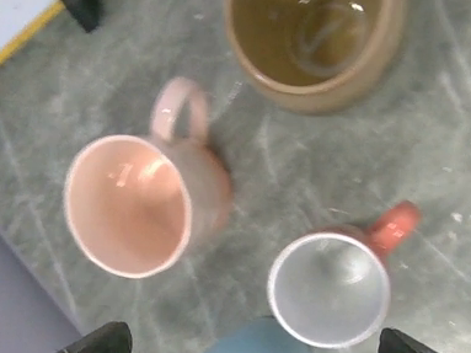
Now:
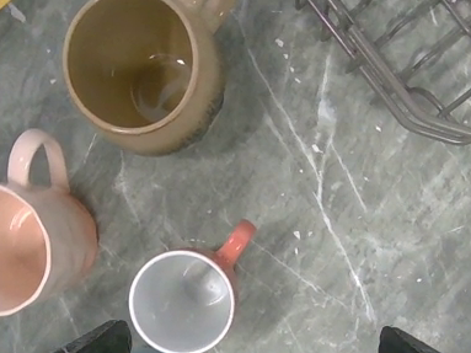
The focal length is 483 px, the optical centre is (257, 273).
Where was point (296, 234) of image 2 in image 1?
[457, 217]
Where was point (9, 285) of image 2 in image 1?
[140, 245]
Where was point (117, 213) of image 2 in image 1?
[254, 171]
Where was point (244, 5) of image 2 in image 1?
out of view
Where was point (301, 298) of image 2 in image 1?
[450, 289]
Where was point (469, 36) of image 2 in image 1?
out of view
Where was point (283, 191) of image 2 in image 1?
[449, 165]
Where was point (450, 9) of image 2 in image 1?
out of view
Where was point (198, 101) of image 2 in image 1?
[380, 58]
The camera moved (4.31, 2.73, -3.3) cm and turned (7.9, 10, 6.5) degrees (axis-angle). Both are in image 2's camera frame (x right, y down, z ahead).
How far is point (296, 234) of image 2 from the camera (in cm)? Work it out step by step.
Match in image 1: (457, 217)
Lens distortion: small
With the camera's turn undone = (457, 217) rotated by (-7.9, -10, -6.5) degrees = (359, 269)
Disparity in x = 359 − 296 = 63 px
Pixels from centre = 359 − 257 = 102 px
Depth = (focal length × move right − pixels from centre × move ahead) ÷ disparity = (483 × 4.31 − 102 × (-3.3)) ÷ 63 = (2081.73 − (-336.6)) ÷ 63 = 2418.33 ÷ 63 = 38.4 cm
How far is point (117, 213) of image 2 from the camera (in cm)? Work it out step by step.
Match in image 1: (254, 171)
Lens distortion: small
With the camera's turn undone = (254, 171) rotated by (-7.9, -10, -6.5) degrees = (162, 244)
Disparity in x = 162 − 117 = 45 px
Pixels from centre = 162 − 257 = -95 px
Depth = (focal length × move right − pixels from centre × move ahead) ÷ disparity = (483 × 4.31 − (-95) × (-3.3)) ÷ 45 = (2081.73 − 313.5) ÷ 45 = 1768.23 ÷ 45 = 39.3 cm
